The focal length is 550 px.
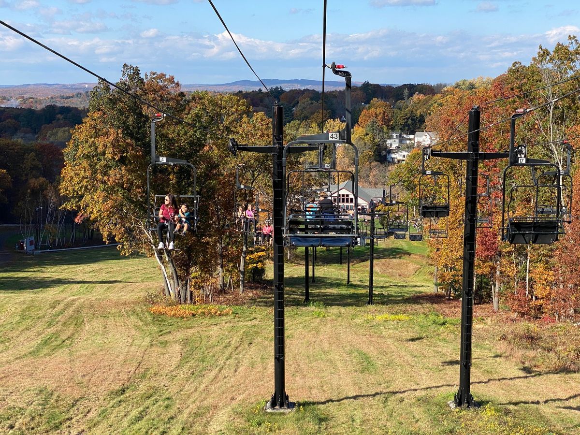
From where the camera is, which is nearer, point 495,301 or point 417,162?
point 495,301

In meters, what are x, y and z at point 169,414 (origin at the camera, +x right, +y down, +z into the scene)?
(-3.55, 5.81, 16.14)

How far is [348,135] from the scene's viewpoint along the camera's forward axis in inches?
477

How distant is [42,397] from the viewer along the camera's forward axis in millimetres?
17438

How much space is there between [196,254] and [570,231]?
20.4 meters

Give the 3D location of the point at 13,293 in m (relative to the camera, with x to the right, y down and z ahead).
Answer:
(-20.03, 5.48, 39.78)

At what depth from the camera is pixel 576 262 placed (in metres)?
27.7

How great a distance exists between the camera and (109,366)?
69.3 ft

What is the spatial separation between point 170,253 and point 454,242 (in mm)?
20343

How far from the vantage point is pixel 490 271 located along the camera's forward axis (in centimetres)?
3838

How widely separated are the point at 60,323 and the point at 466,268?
22646 mm

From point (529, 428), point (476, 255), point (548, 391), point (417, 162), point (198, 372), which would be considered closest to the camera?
point (529, 428)

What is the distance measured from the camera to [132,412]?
1633 centimetres

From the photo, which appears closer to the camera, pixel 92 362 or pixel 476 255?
pixel 92 362

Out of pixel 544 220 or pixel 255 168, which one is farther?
pixel 255 168

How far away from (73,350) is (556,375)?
759 inches

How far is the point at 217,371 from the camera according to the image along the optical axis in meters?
20.5

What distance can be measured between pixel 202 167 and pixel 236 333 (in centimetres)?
1028

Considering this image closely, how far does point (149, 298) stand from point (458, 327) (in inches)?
802

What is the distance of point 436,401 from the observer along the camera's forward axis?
16062mm

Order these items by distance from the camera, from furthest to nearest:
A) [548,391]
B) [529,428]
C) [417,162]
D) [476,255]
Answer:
[417,162], [476,255], [548,391], [529,428]

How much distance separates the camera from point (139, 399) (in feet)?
57.1

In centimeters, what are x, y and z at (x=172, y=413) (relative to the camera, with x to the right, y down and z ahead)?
(-346, 581, 1622)
